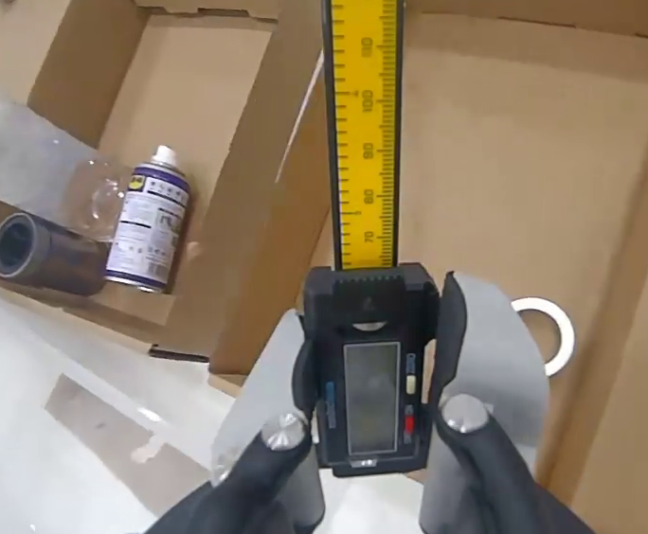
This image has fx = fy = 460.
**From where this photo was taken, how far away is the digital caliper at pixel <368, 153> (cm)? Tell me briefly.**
Along the camera's viewing axis, the digital caliper at pixel <368, 153> is 11.0 centimetres out.

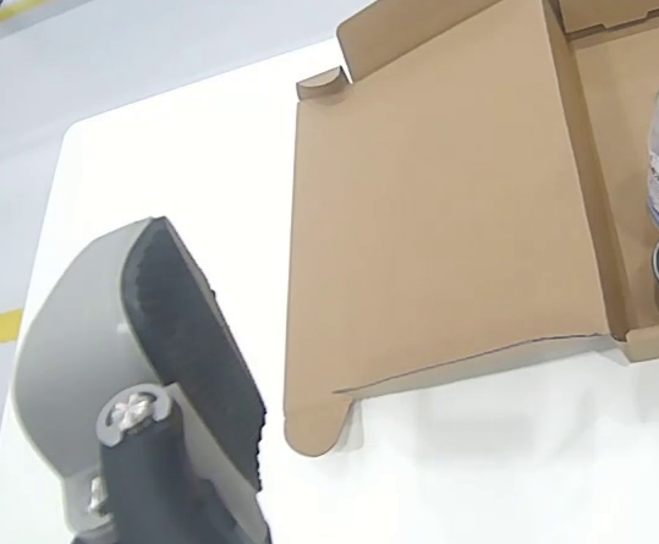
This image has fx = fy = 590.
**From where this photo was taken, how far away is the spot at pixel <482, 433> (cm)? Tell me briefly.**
Along the camera's viewing axis, the spot at pixel <482, 433> is 41.1 centimetres out.

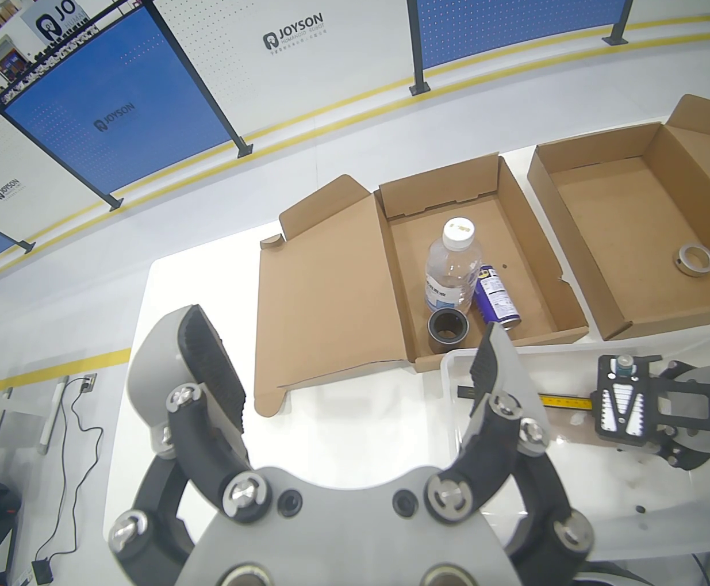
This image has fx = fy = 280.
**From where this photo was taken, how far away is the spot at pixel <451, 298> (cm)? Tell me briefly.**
Along the camera's viewing axis, the spot at pixel <451, 298> is 34.9 centimetres out.

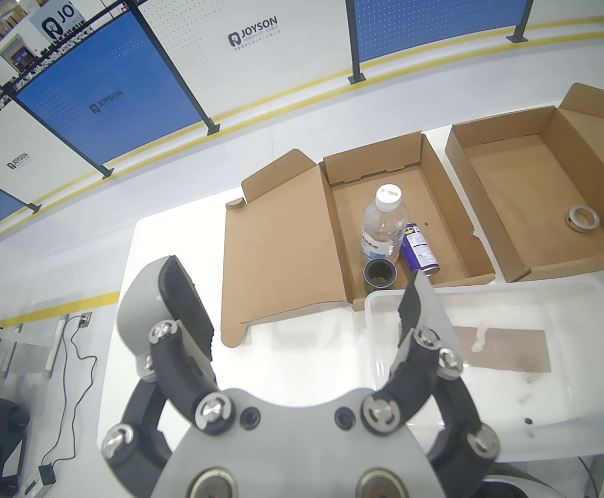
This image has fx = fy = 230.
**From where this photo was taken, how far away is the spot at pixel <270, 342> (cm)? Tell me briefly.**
Along the camera's viewing axis, the spot at pixel <270, 342> is 42.6 centimetres out.

